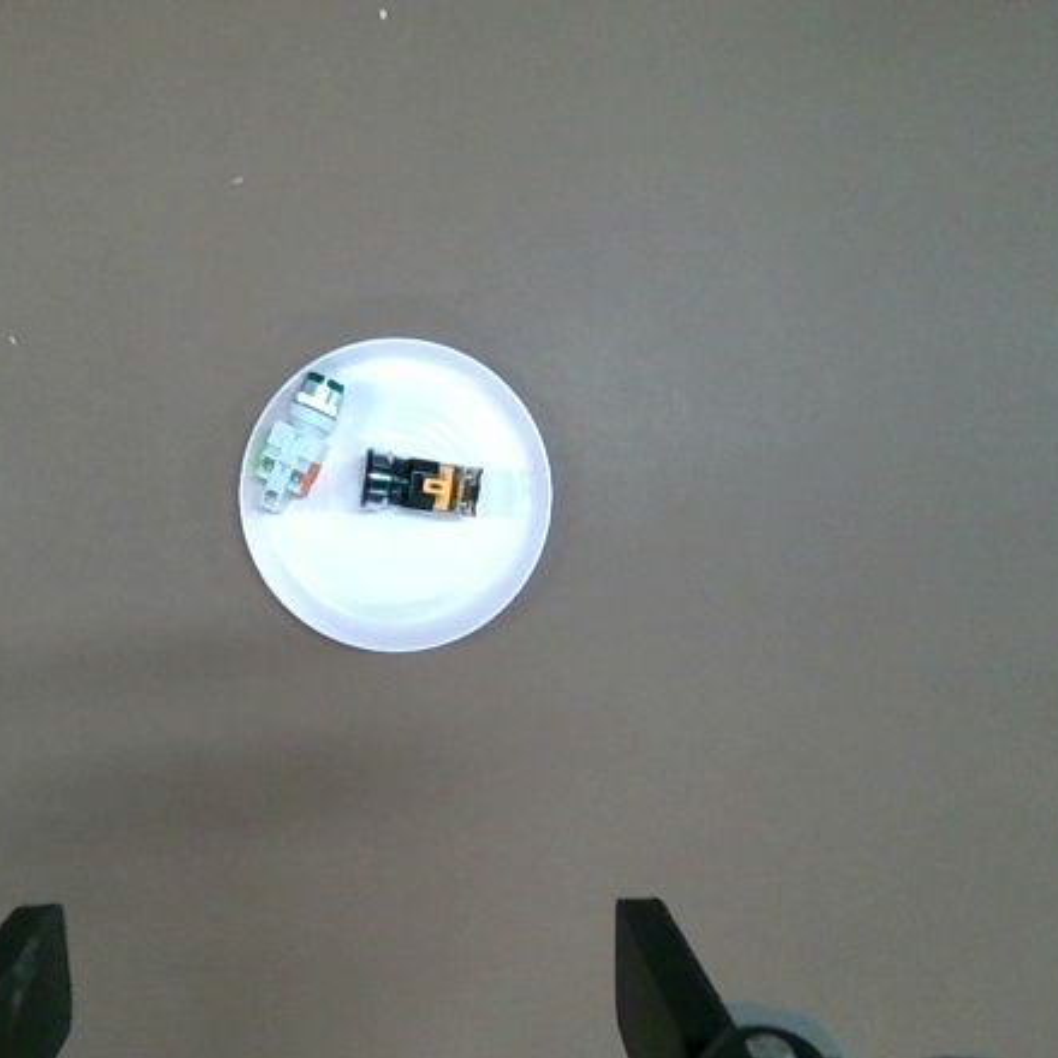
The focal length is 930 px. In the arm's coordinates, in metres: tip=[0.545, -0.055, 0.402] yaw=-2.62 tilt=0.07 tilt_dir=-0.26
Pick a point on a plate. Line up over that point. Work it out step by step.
Plate: pixel (390, 604)
Where the gripper would land: (409, 633)
Error right in the image ≈ -0.011 m
Error up in the image ≈ 0.017 m
Image right, in the arm's axes = (cos(yaw), sin(yaw)) = (cos(-2.62), sin(-2.62)) = (-0.867, -0.498)
Image up, in the arm's axes = (-sin(yaw), cos(yaw)) = (0.498, -0.867)
Move = error right · image right + error up · image up = -0.011 · (-0.867, -0.498) + 0.017 · (0.498, -0.867) = (0.018, -0.009) m
Goal = tip + move = (0.545, -0.055) + (0.018, -0.009) = (0.563, -0.064) m
Length of the move = √(0.018² + (-0.009)²) = 0.02012 m
Lined up already (within 0.02 m)? 0.02012 ≥ 0.02, so no
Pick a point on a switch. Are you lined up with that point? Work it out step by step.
Switch: pixel (421, 486)
Where the gripper would land: (409, 633)
Error right in the image ≈ 0.009 m
Error up in the image ≈ 0.087 m
Image right, in the arm's axes = (cos(yaw), sin(yaw)) = (cos(-2.62), sin(-2.62)) = (-0.867, -0.498)
Image up, in the arm's axes = (-sin(yaw), cos(yaw)) = (0.498, -0.867)
Move = error right · image right + error up · image up = 0.009 · (-0.867, -0.498) + 0.087 · (0.498, -0.867) = (0.036, -0.080) m
Goal = tip + move = (0.545, -0.055) + (0.036, -0.080) = (0.581, -0.135) m
Length of the move = √(0.036² + (-0.080)²) = 0.088 m
Lined up (within 0.02 m)? 0.088 ≥ 0.02, so no
